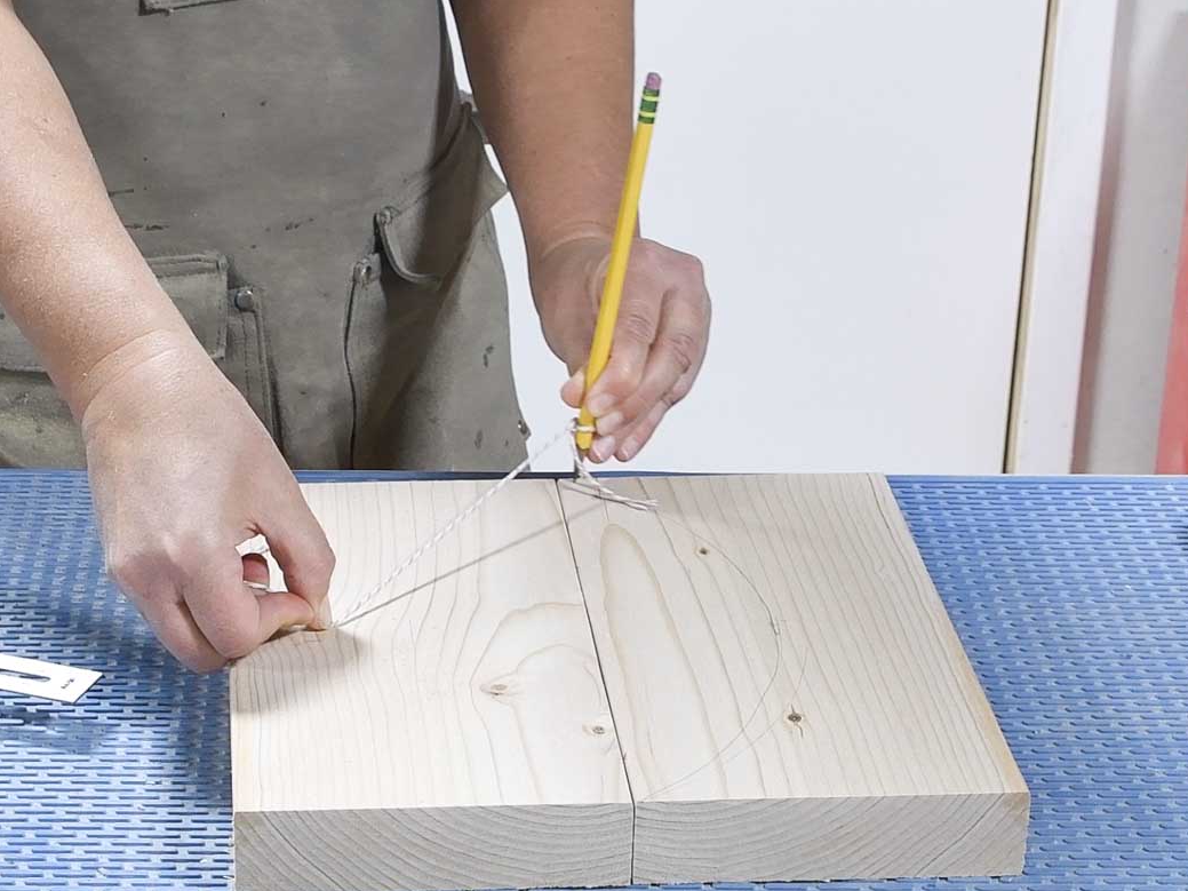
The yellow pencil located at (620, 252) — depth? 1199 mm
